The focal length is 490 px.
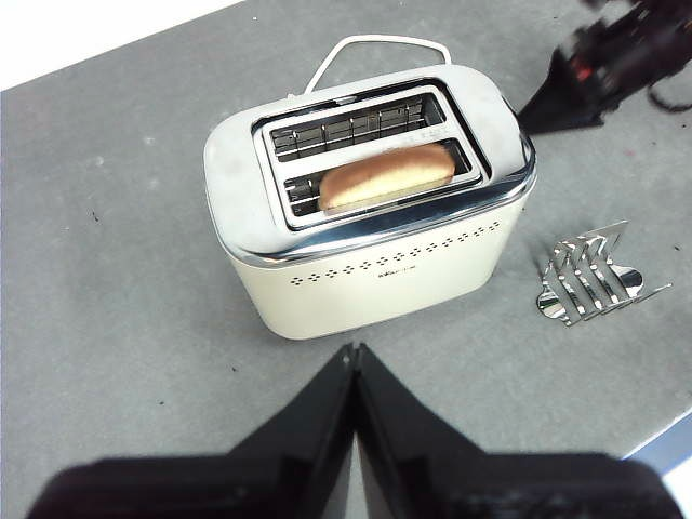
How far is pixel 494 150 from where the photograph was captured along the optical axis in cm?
37.7

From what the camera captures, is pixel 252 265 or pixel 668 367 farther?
pixel 668 367

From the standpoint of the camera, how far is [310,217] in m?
0.353

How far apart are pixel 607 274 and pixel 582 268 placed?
0.084 ft

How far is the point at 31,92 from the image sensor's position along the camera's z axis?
700mm

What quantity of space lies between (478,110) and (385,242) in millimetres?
141

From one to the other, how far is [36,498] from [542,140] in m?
0.660

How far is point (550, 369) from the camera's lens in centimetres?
47.6

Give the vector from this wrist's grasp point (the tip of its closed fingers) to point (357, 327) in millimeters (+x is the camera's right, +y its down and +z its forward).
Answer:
(3, 39, 349)

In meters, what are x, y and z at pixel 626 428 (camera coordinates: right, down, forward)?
(0.247, 0.153, 0.448)

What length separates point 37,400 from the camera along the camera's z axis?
485 mm

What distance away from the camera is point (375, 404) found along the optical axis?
9.5 cm

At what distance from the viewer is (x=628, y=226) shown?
552 millimetres

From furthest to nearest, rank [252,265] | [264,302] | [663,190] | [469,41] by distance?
[469,41] → [663,190] → [264,302] → [252,265]

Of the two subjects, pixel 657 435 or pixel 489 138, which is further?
pixel 657 435

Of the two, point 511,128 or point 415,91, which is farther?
point 415,91

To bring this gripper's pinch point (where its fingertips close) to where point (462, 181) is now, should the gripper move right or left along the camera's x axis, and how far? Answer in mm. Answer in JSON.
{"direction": "right", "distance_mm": 80}

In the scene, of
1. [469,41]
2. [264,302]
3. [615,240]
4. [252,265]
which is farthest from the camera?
[469,41]

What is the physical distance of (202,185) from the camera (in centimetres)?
60.7

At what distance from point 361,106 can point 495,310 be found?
0.813 feet

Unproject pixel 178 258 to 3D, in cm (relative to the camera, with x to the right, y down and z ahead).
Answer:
(-19.8, -0.1, 55.7)

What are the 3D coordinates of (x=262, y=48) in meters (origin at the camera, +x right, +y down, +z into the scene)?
(-0.134, -0.309, 0.717)

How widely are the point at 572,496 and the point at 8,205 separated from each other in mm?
715

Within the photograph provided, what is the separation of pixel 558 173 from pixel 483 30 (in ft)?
0.874

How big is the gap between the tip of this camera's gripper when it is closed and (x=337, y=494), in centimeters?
3.9

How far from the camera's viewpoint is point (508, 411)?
18.08 inches

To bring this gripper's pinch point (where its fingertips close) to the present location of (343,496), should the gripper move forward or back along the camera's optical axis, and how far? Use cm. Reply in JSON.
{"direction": "back", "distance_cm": 2.9}
